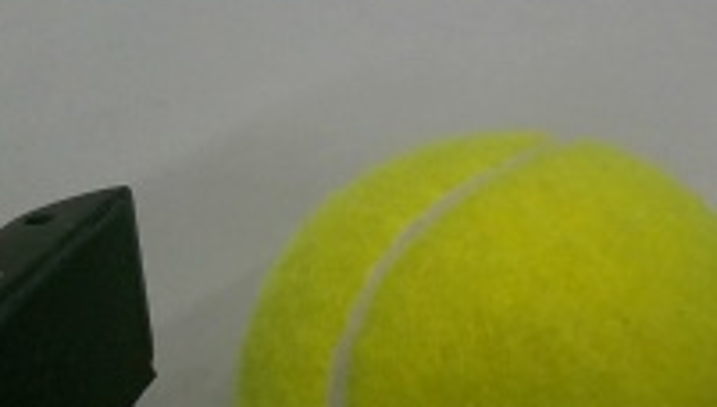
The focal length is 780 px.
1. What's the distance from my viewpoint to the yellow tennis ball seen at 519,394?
~6.4 cm
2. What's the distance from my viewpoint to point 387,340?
~6.9 cm
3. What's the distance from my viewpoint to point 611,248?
~6.9 cm
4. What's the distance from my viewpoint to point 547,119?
~15.3 cm
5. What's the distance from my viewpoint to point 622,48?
~16.3 cm
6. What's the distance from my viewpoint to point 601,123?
~15.4 cm
